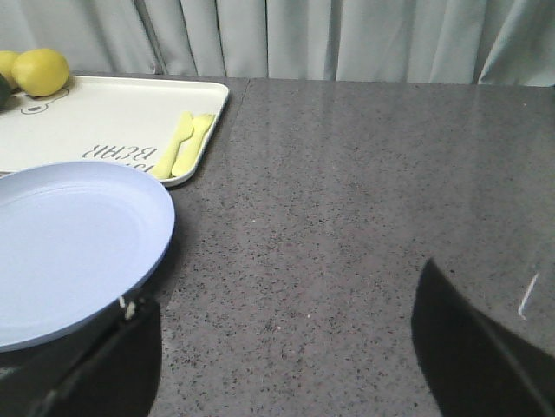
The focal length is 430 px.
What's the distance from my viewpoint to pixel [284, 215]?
Maybe 43.5 cm.
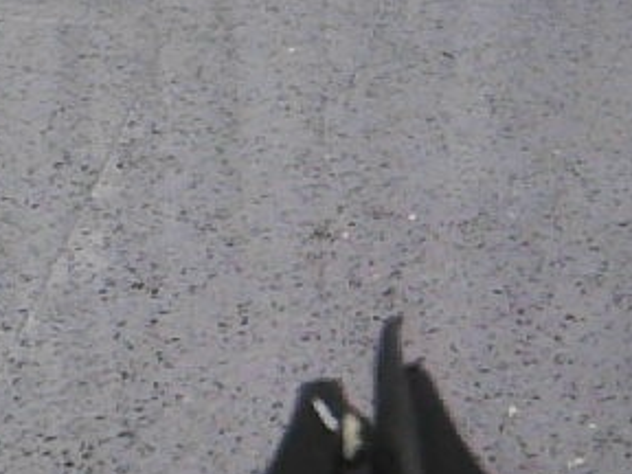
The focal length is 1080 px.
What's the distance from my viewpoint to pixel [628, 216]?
Maybe 37.5 cm.
